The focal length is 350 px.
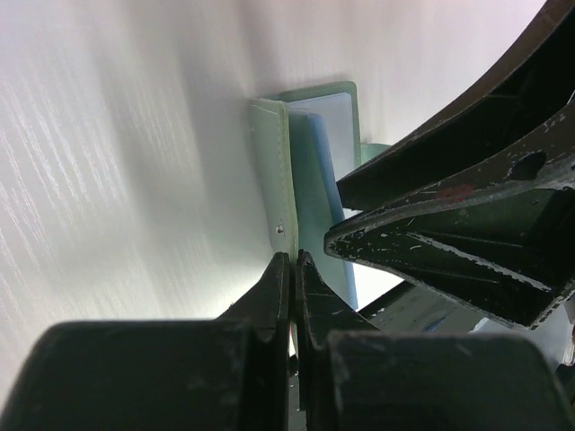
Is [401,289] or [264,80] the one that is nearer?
[264,80]

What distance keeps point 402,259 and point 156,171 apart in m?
0.117

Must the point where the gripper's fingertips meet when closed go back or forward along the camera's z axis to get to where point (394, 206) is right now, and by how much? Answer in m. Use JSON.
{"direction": "back", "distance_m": 0.028}

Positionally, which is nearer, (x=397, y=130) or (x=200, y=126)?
(x=200, y=126)

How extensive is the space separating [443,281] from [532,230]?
0.117 feet

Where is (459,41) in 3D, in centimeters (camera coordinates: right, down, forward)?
(13.8, -14.4, 28.6)

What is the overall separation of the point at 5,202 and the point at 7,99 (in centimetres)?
3.9

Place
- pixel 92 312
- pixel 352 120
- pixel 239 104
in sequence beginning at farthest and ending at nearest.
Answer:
1. pixel 352 120
2. pixel 239 104
3. pixel 92 312

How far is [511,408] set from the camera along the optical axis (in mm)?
29

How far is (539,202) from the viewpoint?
10.4cm

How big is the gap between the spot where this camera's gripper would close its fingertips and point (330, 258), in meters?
0.015

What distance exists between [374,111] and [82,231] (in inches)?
7.56

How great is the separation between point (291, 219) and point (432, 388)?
9.4cm

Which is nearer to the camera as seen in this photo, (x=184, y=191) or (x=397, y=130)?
(x=184, y=191)

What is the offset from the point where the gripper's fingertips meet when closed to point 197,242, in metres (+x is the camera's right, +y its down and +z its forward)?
(-0.051, -0.005, 0.036)

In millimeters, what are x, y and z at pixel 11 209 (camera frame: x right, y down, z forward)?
(-109, -3, 135)

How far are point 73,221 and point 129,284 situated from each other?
40 mm

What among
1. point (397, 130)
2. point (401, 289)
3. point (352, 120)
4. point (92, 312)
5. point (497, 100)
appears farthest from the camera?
point (401, 289)

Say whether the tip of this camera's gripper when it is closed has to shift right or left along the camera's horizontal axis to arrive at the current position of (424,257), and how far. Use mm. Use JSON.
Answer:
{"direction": "right", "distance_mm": 49}

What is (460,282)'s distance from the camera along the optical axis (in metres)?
0.133

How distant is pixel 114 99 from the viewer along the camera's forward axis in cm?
14.8

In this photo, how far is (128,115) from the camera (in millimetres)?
152

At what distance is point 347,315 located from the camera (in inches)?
3.25

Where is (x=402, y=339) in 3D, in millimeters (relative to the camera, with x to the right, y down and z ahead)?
(11, 12, 33)

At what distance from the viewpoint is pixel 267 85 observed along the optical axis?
19.0 cm

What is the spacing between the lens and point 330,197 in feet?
0.437

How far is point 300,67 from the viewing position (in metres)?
0.200
